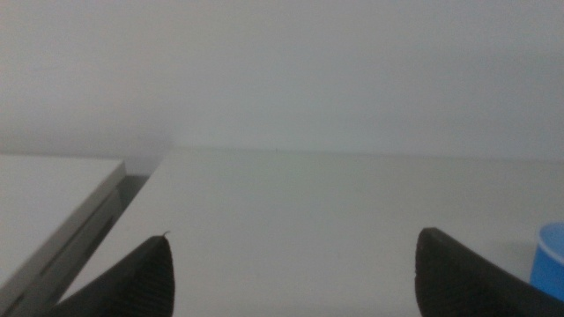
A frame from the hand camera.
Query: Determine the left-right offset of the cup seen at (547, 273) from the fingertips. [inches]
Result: right: 8.1 in
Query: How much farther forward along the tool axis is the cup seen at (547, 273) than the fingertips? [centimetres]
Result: 15.6 cm
